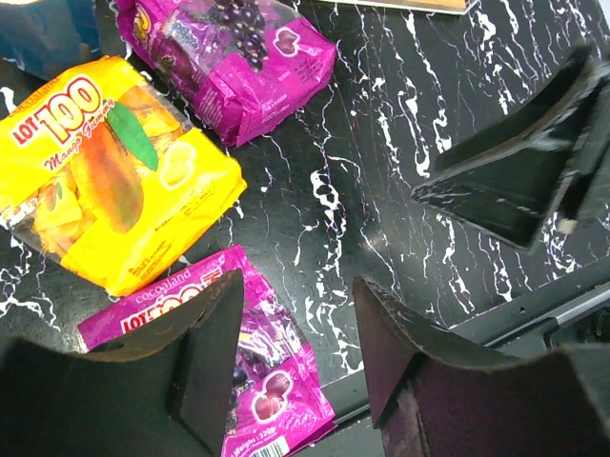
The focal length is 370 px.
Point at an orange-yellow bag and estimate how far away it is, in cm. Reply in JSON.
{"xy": [112, 186], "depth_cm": 26.0}
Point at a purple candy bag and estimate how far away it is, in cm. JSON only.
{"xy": [249, 61], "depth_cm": 29.7}
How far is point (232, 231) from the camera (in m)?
0.343
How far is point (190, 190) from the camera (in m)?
0.260
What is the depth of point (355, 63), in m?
0.418
